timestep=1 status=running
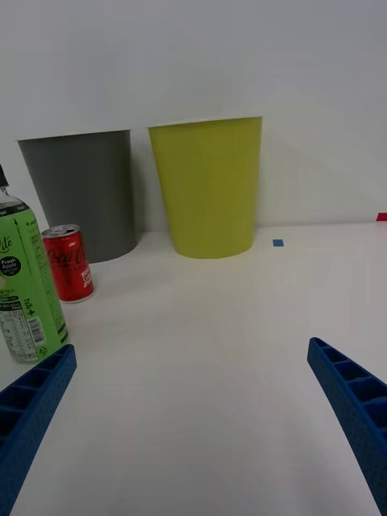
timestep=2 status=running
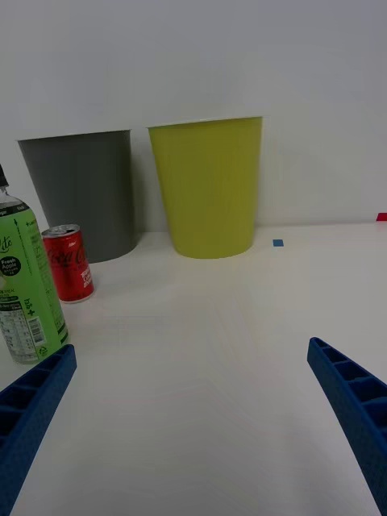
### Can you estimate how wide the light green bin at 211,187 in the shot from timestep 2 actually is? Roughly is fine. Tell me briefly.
Best guess: 171mm.

